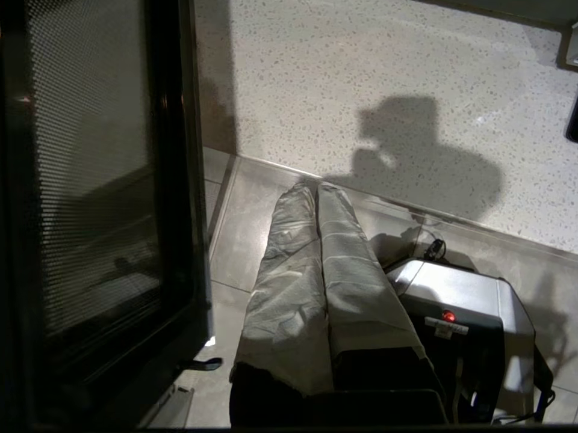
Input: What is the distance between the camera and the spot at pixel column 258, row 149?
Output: 38.6 centimeters
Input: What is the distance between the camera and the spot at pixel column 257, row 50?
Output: 38.3 centimeters
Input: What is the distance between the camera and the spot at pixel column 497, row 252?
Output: 117.5 centimeters
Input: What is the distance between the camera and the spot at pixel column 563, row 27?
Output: 36.5 centimeters
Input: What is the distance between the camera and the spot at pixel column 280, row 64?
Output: 38.3 centimeters
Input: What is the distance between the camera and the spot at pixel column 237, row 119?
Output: 38.6 centimeters
